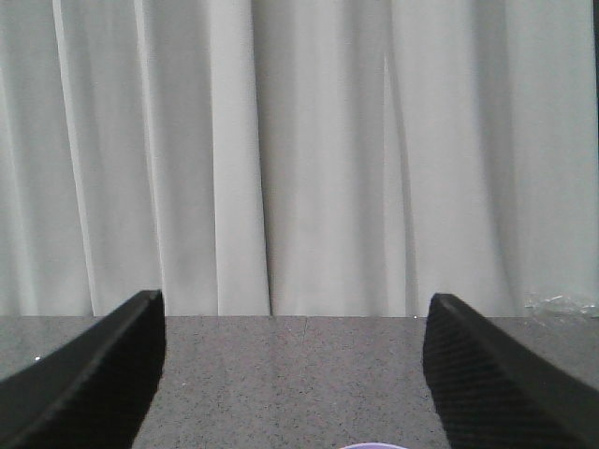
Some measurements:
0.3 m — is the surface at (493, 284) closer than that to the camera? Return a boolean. False
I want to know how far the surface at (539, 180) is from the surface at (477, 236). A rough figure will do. 0.13 m.
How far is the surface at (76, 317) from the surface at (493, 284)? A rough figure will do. 0.74 m.
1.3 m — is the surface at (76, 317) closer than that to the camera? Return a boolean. True
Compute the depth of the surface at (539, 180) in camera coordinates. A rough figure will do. 0.76 m.
